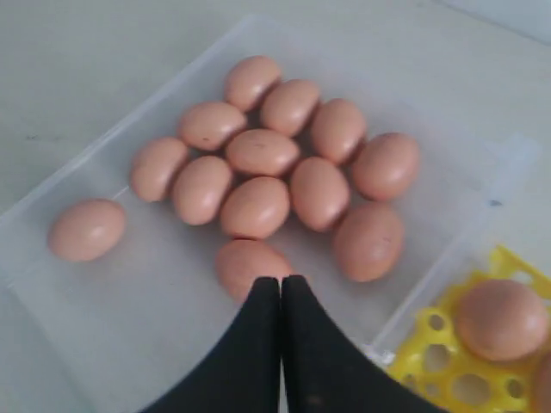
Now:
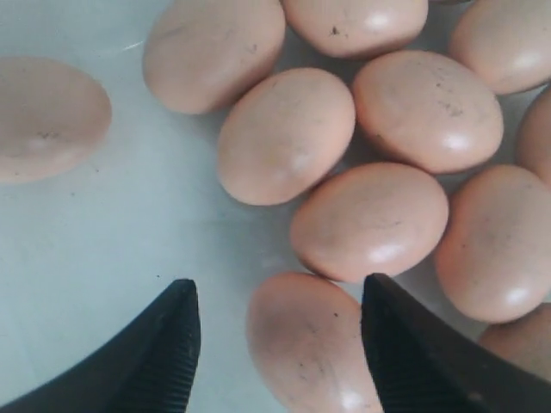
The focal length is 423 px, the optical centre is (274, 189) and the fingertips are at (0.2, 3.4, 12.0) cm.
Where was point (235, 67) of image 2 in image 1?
[169, 169]
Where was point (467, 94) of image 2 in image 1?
[269, 139]
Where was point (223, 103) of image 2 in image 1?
[169, 187]
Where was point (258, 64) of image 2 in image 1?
[177, 164]
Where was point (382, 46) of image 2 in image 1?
[229, 136]
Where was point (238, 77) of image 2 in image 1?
[171, 173]
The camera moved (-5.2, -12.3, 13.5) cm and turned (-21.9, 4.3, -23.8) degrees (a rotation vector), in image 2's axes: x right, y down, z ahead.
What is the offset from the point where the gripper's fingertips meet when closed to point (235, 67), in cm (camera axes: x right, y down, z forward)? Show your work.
Match in image 1: (169, 169)
Lens distortion: small
Without the rotation = (169, 169) rotated by (21.9, -4.3, 23.8) degrees = (176, -59)
Disparity in y = -59 − 67 = -126 px
Pixels from centre = -59 − 189 = -248 px
Depth = (focal length × move down − pixels from centre × move ahead) / disparity = (423 × (-12.3) − (-248) × 13.5) / (-126) = (-5202.9 − (-3348)) / (-126) = -1854.9 / (-126) = 14.7 cm
Right of the camera = (x − centre x) × depth / focal length = (235 − 274) × 14.7 / 423 = -1.4 cm
Down from the camera = (y − centre y) × depth / focal length = (67 − 189) × 14.7 / 423 = -4.2 cm
Offset = (right, down, depth) − fingertips = (-1.4, -4.2, 14.7) − (0.2, 3.4, 12.0) = (-1.6, -7.6, 2.7) cm
If I closed now, would that point be between the fingertips? no
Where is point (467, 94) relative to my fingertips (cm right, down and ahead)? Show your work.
Match in image 1: (269, 139)
Lens distortion: small
Without the rotation = (269, 139) rotated by (21.9, -4.3, 23.8) degrees = (295, -42)
Disparity in x = 295 − 467 = -172 px
Pixels from centre = 295 − 274 = 21 px
Depth = (focal length × move right − pixels from centre × move ahead) / disparity = (423 × (-5.2) − 21 × 13.5) / (-172) = (-2199.6 − 283.5) / (-172) = -2483.1 / (-172) = 14.4 cm
Right of the camera = (x − centre x) × depth / focal length = (467 − 274) × 14.4 / 423 = 6.6 cm
Down from the camera = (y − centre y) × depth / focal length = (94 − 189) × 14.4 / 423 = -3.2 cm
Offset = (right, down, depth) − fingertips = (6.6, -3.2, 14.4) − (0.2, 3.4, 12.0) = (6.4, -6.6, 2.4) cm
If I closed now, would that point be between the fingertips? no
